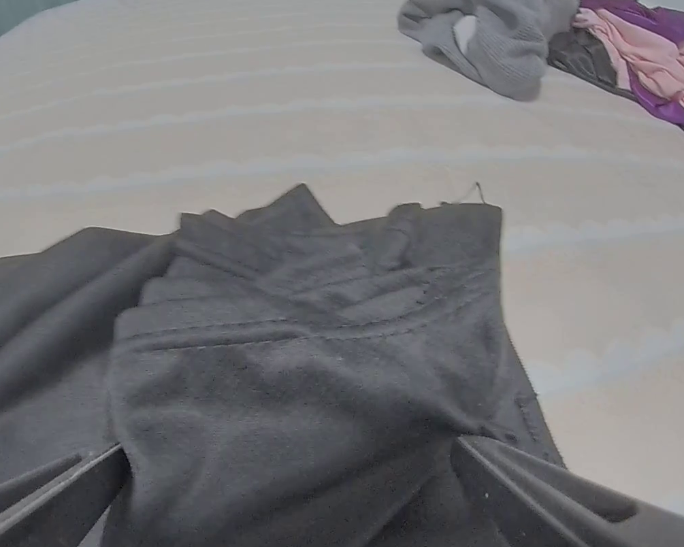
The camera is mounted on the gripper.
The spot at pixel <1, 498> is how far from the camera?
4.0 cm or so.
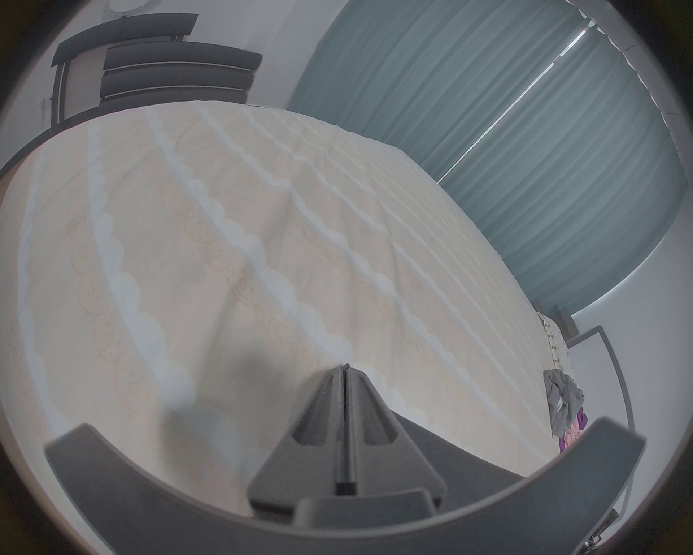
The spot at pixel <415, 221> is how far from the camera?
31.9 cm or so.
